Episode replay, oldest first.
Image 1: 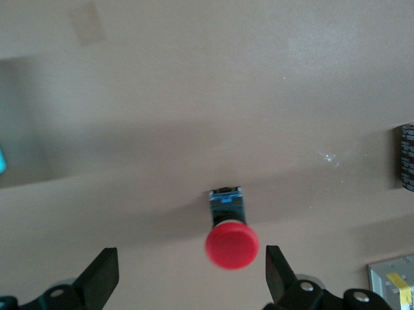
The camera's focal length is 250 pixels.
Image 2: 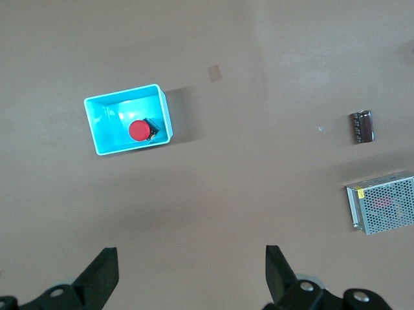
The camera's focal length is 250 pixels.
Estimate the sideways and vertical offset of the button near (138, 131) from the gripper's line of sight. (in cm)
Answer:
Left: 12 cm, up: 9 cm
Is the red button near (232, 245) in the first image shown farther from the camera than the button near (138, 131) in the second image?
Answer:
No
